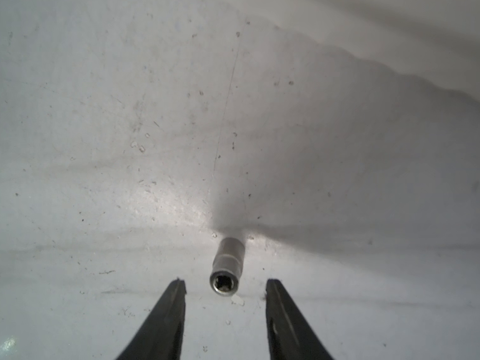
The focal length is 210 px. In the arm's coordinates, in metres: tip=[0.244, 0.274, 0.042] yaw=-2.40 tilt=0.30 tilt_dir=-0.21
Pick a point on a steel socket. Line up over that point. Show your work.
Steel socket: pixel (227, 270)
Spot straight below the gripper: (229, 282)
Error right in the image: about -0.001 m
Error up in the image: about 0.005 m
Image right, in the arm's axes = (cos(yaw), sin(yaw)) = (cos(-2.40), sin(-2.40)) = (-0.737, -0.675)
Image up, in the arm's axes = (-sin(yaw), cos(yaw)) = (0.675, -0.737)
Move = error right * image right + error up * image up = -0.001 * (-0.737, -0.675) + 0.005 * (0.675, -0.737) = (0.004, -0.003) m
New position = tip + move = (0.244, 0.274) + (0.004, -0.003) = (0.248, 0.271) m
Distance to move = sqrt(0.004^2 + (-0.003)^2) = 0.005 m
Lined up before moving (within 0.02 m)? 0.005 < 0.02, so yes
